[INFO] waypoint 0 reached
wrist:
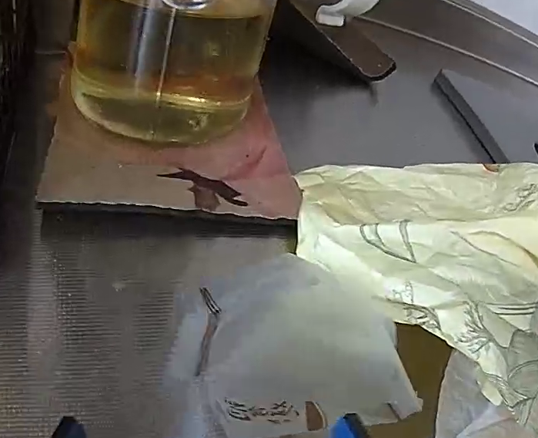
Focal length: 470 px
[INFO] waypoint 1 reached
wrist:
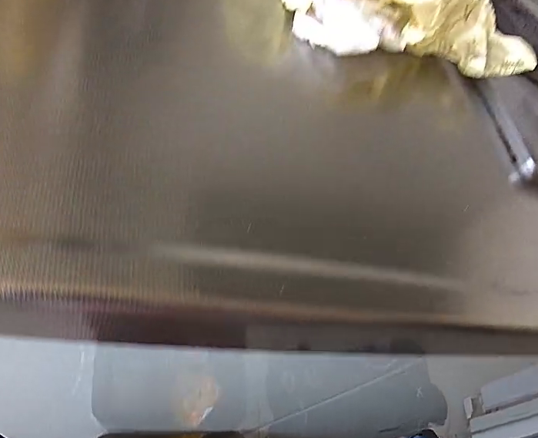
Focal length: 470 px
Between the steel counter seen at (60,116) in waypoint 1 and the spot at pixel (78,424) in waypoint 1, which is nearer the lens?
steel counter seen at (60,116) in waypoint 1
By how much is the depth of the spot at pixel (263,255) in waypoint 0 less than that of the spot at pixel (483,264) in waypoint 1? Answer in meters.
0.036
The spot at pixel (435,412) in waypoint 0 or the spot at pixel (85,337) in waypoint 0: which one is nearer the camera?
spot at pixel (85,337) in waypoint 0
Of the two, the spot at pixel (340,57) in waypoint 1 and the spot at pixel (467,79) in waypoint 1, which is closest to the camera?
spot at pixel (340,57) in waypoint 1
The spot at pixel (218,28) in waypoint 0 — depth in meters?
0.166
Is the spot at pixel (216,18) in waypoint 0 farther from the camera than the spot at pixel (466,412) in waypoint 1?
No.
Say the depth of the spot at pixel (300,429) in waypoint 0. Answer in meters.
0.134
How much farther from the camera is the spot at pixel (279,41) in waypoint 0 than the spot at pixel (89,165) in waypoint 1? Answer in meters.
0.137
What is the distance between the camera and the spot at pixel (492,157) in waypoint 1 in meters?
0.272
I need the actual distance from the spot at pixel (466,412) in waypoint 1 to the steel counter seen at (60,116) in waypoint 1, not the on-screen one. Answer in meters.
1.298
